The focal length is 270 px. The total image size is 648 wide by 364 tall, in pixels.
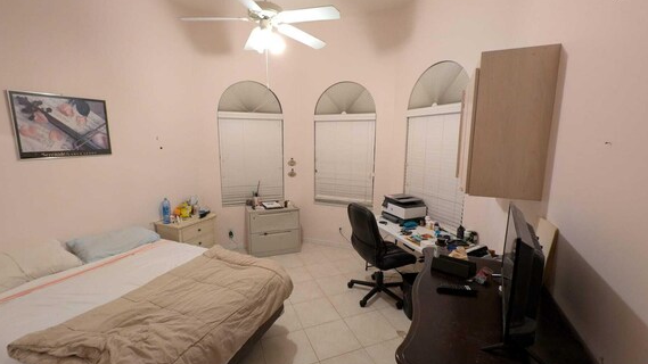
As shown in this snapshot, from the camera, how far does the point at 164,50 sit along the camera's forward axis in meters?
3.23

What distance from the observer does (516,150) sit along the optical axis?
1561 mm

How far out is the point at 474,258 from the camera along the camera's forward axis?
1772mm

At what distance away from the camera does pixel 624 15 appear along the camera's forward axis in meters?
0.96

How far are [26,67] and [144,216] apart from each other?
1.66 m

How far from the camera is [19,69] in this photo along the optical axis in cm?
203

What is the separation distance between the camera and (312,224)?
430 cm

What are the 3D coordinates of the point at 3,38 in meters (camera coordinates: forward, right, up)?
(1.94, -2.35, 1.06)

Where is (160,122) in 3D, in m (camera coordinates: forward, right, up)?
(3.23, -1.99, 0.73)

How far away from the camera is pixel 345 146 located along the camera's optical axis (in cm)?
397

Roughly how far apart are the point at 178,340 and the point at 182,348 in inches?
1.9

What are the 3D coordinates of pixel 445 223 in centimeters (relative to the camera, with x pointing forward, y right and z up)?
(298, 134, -46)

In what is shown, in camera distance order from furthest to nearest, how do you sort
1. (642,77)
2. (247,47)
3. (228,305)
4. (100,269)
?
1. (247,47)
2. (100,269)
3. (228,305)
4. (642,77)

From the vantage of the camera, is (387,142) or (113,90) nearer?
(113,90)

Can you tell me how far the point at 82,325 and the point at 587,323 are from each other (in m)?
2.41

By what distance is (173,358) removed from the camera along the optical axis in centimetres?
131

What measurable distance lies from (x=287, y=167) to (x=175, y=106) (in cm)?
170

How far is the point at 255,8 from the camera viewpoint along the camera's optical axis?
207cm

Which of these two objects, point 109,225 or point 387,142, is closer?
point 109,225

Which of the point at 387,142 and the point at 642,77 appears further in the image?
the point at 387,142

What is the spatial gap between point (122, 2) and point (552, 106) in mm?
3862

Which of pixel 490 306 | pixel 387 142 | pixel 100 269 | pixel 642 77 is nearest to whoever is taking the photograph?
pixel 642 77

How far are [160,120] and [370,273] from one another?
10.6ft
